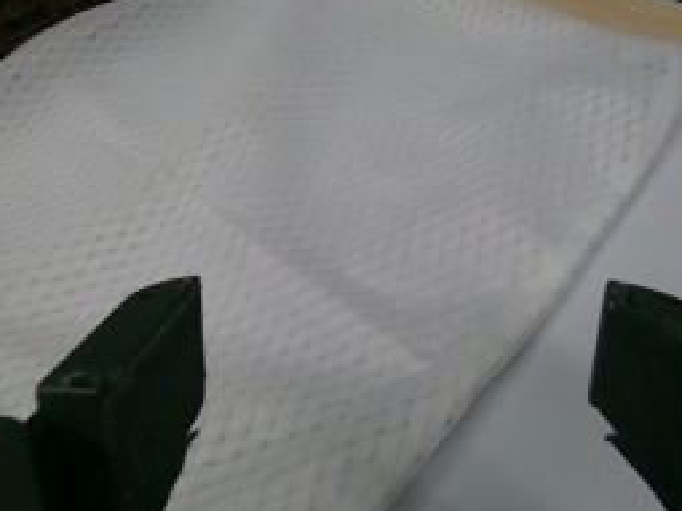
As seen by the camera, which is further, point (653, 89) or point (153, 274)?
point (653, 89)

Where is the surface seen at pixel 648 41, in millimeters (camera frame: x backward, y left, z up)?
(-258, -136, 95)

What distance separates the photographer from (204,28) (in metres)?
0.304

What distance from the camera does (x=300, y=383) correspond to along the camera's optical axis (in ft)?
0.564

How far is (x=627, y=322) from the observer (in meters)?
0.090

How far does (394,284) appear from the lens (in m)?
0.192

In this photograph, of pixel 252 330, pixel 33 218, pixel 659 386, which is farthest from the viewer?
pixel 33 218

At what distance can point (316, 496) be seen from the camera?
14.8 centimetres

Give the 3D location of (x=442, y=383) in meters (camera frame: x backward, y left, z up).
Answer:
(-0.169, -0.030, -0.037)

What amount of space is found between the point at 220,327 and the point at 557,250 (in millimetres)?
115

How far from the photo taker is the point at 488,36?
280 mm

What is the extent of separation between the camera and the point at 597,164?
0.220 m

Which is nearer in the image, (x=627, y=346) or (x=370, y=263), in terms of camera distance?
(x=627, y=346)

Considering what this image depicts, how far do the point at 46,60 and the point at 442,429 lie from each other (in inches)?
10.19

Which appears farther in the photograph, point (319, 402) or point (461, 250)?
point (461, 250)

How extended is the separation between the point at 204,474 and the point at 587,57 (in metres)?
0.233

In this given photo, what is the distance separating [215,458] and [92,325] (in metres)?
0.068

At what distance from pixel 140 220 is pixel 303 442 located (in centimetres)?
11.0

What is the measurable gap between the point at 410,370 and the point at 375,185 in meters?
0.079

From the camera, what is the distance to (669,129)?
228 millimetres

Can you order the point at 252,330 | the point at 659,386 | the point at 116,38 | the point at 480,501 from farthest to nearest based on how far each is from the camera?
1. the point at 116,38
2. the point at 252,330
3. the point at 480,501
4. the point at 659,386

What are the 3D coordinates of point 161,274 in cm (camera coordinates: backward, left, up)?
(-20.1, 6.2, -0.7)

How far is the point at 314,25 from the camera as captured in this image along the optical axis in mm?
298
